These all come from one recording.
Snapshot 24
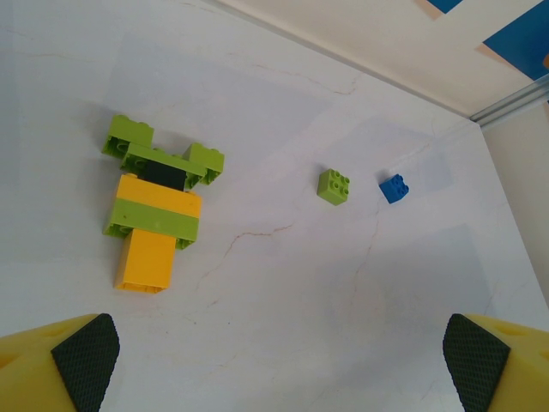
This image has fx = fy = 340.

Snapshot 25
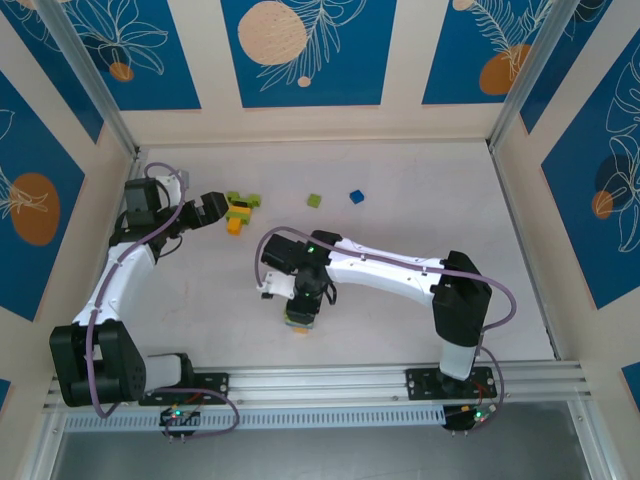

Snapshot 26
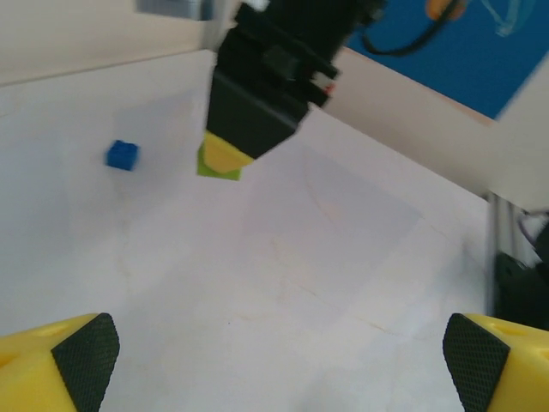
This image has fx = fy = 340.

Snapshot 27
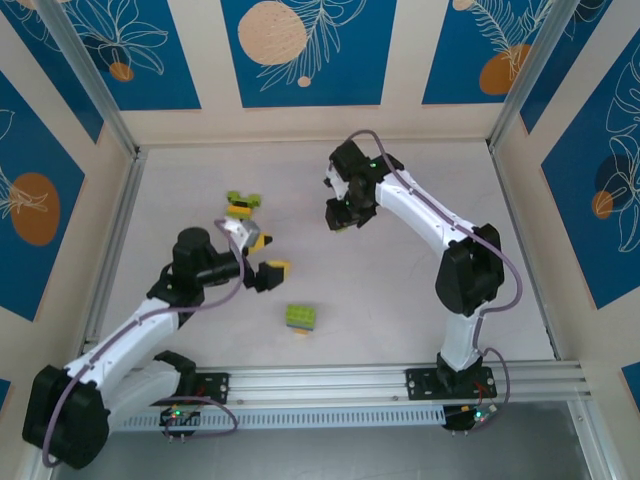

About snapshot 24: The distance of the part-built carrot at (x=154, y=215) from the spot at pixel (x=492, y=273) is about 59 cm.
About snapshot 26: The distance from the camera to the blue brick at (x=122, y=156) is 41 cm.
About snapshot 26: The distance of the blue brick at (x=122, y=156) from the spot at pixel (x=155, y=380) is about 26 cm.
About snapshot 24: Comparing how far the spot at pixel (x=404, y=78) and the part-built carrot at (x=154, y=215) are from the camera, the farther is the spot at pixel (x=404, y=78).
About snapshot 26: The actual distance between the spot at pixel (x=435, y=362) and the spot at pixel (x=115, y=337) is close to 35 cm.
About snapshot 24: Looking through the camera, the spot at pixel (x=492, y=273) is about 59 cm away.
